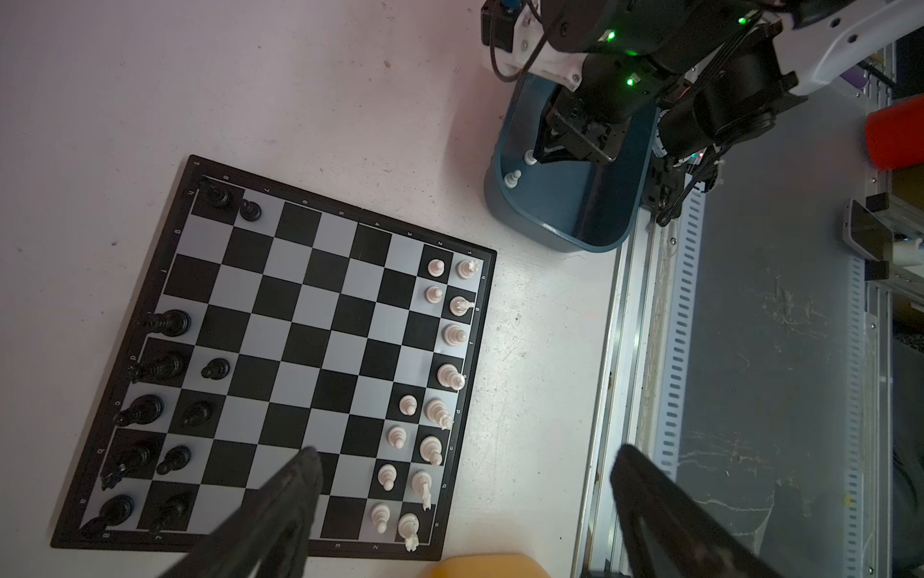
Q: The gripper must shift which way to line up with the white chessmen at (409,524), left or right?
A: left
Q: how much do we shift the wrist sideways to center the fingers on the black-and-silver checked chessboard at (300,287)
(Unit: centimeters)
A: left 14.1 centimeters
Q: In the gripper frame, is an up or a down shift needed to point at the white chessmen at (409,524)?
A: down
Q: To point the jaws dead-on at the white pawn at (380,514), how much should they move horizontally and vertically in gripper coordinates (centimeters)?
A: left 7.0 centimeters, then down 20.3 centimeters
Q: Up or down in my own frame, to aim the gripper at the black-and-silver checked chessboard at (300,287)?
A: down
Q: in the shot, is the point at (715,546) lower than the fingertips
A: yes
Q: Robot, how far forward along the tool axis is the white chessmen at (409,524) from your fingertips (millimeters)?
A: roughly 104 millimeters
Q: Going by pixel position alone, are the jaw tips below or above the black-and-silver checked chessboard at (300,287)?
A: below
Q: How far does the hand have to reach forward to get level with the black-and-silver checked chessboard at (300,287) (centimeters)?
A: roughly 19.2 centimeters
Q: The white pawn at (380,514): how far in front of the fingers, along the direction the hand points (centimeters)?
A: roughly 10.5 centimeters
